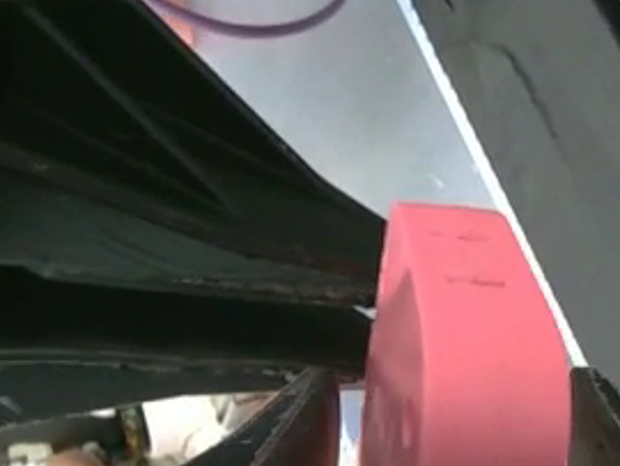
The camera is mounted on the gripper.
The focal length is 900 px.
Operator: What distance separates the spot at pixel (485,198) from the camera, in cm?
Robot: 48.1
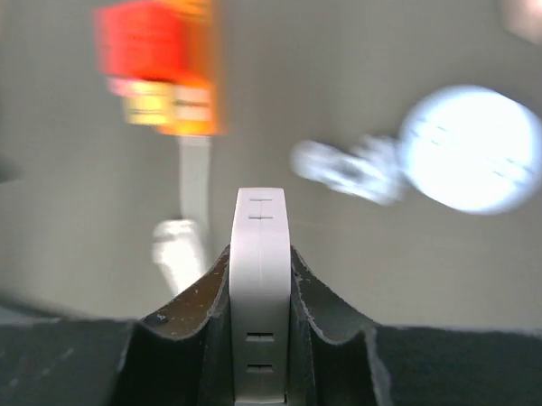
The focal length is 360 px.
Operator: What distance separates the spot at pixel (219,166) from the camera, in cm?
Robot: 41.5
